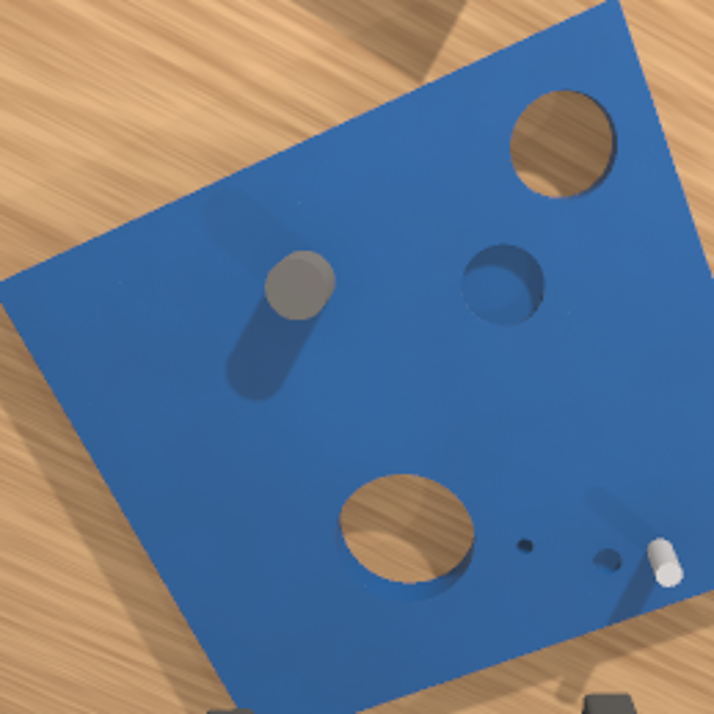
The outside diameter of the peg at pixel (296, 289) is 1.8 centimeters.
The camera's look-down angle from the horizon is 74°.
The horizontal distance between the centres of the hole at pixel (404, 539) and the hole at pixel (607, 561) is 6.8 centimeters.
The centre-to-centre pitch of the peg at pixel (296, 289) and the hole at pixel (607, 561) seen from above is 13.4 centimeters.
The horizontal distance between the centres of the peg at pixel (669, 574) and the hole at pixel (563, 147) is 13.2 centimeters.
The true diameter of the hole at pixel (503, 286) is 2.5 centimeters.
